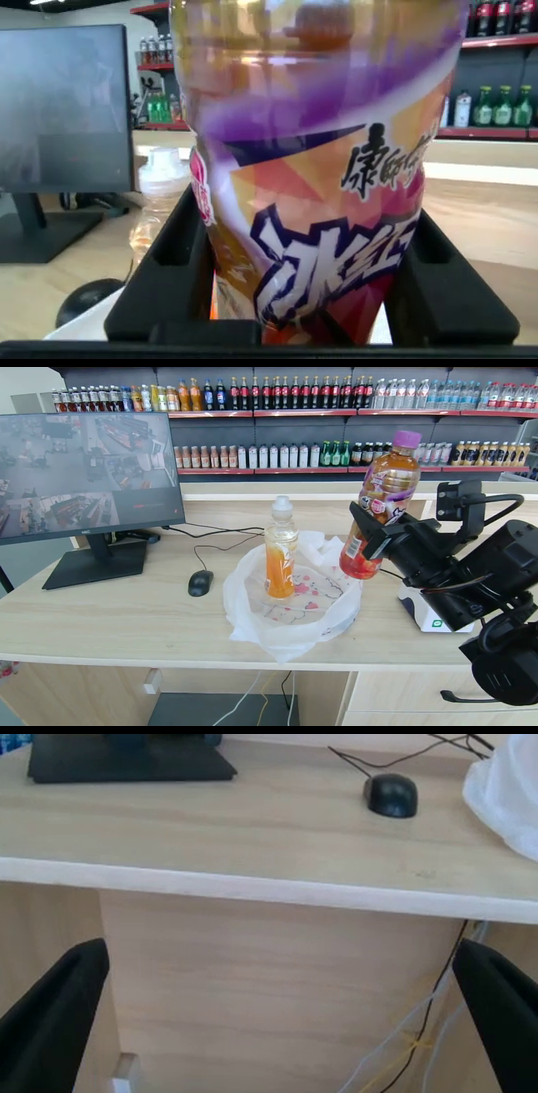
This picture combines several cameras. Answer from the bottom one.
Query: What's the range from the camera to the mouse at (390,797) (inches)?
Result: 17.8 inches
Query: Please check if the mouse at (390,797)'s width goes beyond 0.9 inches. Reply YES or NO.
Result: YES
